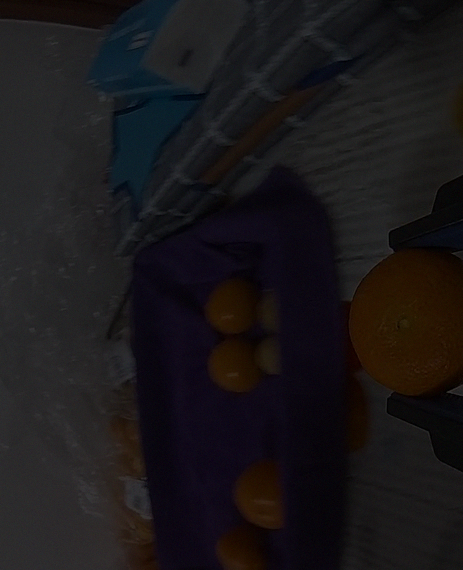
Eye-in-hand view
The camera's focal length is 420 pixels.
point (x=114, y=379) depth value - 41.7 cm
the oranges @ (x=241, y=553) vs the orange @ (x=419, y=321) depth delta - 15.7 cm
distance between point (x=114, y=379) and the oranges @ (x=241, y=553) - 22.8 cm
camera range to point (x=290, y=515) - 19.6 cm
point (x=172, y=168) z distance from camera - 27.5 cm
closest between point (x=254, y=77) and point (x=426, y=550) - point (x=426, y=550)
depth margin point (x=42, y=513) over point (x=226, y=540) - 19.1 cm
